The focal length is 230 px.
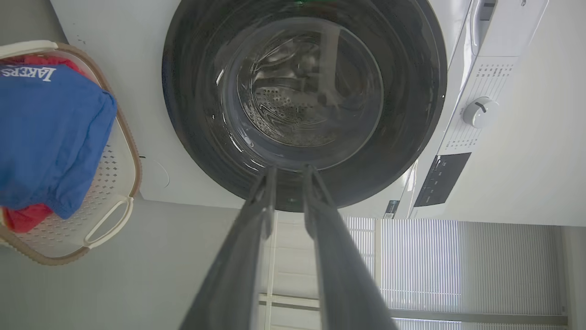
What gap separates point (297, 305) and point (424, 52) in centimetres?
205.6

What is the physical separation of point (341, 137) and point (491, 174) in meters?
0.385

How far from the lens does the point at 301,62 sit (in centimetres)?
43.2

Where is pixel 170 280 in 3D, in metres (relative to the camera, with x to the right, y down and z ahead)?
(-0.462, 0.471, 0.858)

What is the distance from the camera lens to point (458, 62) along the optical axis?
0.370 metres

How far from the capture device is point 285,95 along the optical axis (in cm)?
47.4

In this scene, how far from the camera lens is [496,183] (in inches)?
21.39

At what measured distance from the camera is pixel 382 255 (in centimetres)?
197.1

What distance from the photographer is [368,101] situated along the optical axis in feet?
1.420

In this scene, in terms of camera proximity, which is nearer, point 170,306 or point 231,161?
point 231,161

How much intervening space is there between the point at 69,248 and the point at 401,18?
617 mm

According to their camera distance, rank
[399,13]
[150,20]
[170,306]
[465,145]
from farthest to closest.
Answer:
[170,306] > [465,145] > [150,20] > [399,13]

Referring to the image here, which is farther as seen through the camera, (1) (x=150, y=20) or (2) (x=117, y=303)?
(2) (x=117, y=303)

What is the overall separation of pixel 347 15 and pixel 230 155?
338 mm

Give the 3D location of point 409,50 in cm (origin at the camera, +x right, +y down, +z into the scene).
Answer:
(18.5, -16.7, 34.3)

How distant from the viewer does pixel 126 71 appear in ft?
1.425

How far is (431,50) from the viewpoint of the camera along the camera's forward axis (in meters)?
0.336

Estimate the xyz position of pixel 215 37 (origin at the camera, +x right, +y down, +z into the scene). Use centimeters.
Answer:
(-12.3, -19.7, 36.7)

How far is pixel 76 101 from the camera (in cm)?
33.6

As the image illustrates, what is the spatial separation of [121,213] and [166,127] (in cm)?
19.5

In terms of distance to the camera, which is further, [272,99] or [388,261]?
[388,261]

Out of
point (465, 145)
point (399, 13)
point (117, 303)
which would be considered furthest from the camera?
point (117, 303)

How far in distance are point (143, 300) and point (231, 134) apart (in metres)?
0.668
